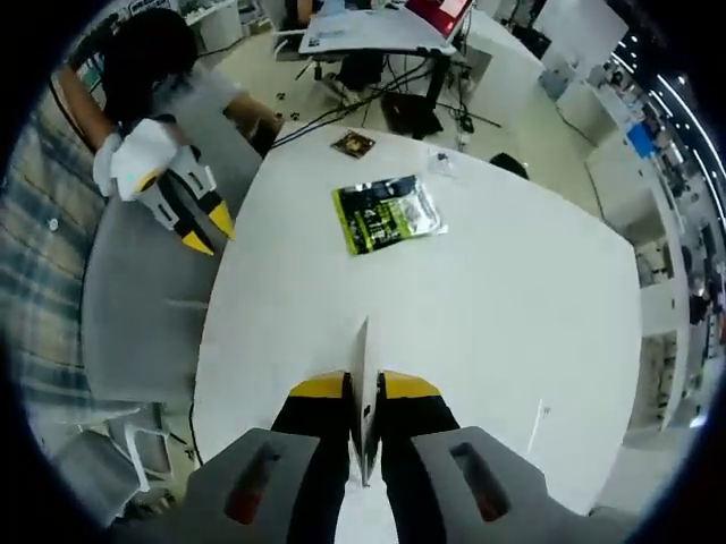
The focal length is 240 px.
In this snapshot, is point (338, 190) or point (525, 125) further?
point (525, 125)

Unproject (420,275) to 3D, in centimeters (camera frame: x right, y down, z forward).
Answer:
(7.8, 1.2, 33.3)

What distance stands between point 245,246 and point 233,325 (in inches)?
4.63

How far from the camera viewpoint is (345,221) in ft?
1.14

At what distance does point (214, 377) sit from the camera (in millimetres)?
266

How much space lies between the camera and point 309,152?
38.3cm

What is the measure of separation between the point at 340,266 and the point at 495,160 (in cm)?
114.4

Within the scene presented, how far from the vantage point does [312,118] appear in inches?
51.95

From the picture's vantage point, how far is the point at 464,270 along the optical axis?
1.121ft

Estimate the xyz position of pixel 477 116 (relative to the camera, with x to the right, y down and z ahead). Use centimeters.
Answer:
(90.4, -122.5, 150.0)

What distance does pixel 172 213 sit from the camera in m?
0.21

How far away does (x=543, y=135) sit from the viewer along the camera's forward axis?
5.230 feet

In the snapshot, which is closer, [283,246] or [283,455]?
[283,455]

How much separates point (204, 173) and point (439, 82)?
60.0cm

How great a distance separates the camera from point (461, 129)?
1434mm

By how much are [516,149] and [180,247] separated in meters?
2.09

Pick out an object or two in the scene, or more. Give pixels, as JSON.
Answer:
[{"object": "white tube", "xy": [363, 380]}]

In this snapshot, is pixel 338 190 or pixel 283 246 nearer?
pixel 283 246
